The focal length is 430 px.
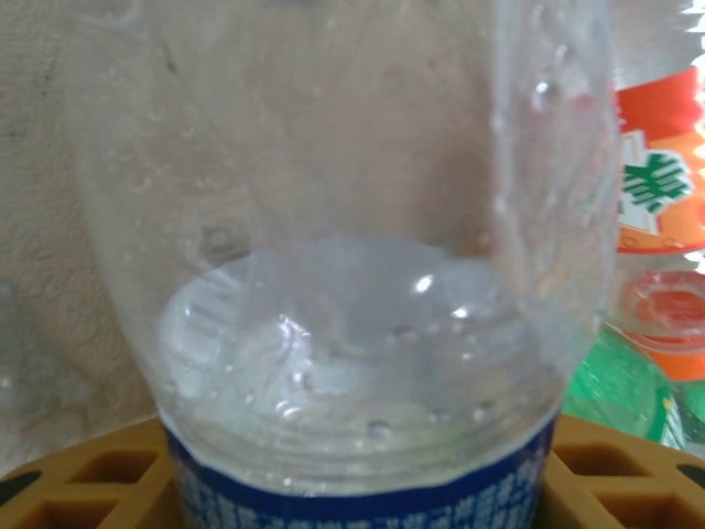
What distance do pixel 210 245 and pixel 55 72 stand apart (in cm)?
4.1

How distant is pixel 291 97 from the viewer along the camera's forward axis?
94mm

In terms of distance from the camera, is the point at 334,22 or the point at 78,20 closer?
the point at 78,20

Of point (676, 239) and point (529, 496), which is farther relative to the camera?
point (676, 239)

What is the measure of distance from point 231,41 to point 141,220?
0.040 meters

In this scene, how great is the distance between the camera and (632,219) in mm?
94

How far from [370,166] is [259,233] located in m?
0.031

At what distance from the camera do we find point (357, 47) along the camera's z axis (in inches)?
3.84

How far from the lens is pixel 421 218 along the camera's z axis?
11.2 centimetres

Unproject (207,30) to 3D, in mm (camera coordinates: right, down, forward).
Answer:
(-27, -45, 82)

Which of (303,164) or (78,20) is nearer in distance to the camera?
(78,20)

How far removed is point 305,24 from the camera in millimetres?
90

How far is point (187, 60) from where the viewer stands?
0.082 meters

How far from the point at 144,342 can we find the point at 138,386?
0.48 inches

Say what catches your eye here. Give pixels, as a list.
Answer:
- clear blue-banded bottle (353, 274)

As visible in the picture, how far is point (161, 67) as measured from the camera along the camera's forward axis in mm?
81

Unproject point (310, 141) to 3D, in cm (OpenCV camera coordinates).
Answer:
(-0.9, -2.7, 9.8)

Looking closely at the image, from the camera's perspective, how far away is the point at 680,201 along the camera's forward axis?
0.285 feet
